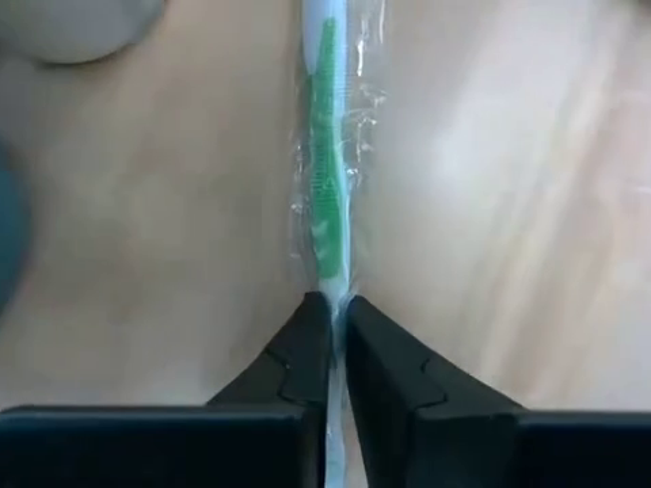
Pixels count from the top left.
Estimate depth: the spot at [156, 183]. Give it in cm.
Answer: 9.8
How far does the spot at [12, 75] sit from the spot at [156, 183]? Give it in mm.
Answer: 42
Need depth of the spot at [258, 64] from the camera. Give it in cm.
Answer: 10.1
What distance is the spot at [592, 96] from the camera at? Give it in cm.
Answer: 10.7
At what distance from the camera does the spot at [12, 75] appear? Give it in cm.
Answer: 9.6
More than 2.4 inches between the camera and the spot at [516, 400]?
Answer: Yes
